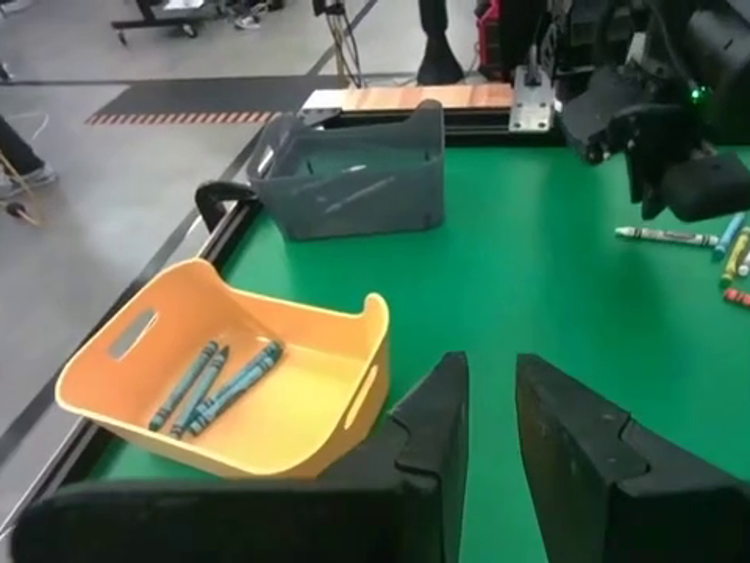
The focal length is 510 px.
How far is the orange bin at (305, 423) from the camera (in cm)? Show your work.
Real size ≈ 21.3 cm
Edges: (85, 343), (385, 401)
Size in the image = sqrt((385 - 85)^2 + (401 - 343)^2) = 306 px
Distance = focal length * real size / size in the image = 510 * 21.3 / 306 = 35.5 cm
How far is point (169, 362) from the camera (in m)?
0.41
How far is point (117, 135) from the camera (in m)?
2.71
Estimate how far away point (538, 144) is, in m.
0.62
